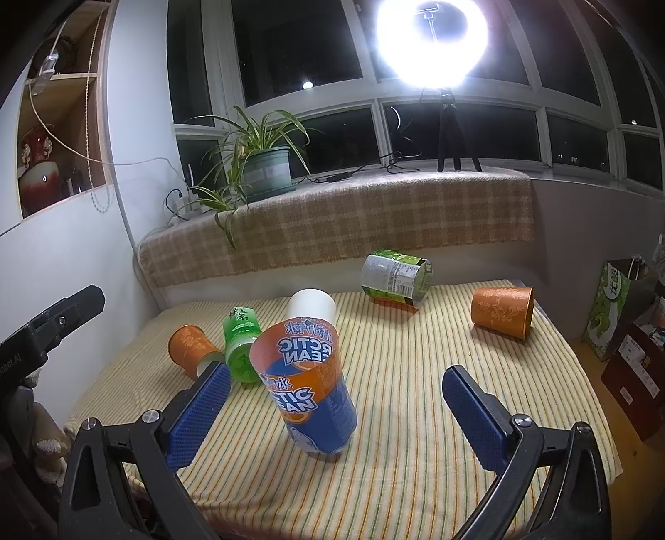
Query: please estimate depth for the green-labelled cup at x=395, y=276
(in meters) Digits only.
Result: 0.377
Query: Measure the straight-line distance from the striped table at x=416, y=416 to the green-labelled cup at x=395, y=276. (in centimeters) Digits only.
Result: 20.8
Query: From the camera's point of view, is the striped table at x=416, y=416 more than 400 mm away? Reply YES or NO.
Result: NO
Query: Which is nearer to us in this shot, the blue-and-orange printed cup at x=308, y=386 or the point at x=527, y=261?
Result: blue-and-orange printed cup at x=308, y=386
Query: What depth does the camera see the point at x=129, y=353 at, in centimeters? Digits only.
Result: 42.2
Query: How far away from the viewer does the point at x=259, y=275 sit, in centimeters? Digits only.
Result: 53.0
